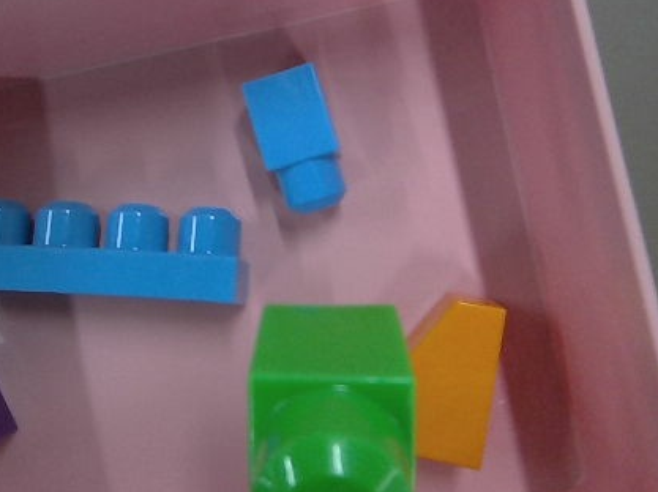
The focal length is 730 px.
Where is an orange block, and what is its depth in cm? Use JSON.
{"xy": [455, 342], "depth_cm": 28.6}
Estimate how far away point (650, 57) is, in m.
0.312
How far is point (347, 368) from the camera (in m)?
0.141
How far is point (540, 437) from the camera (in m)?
0.307
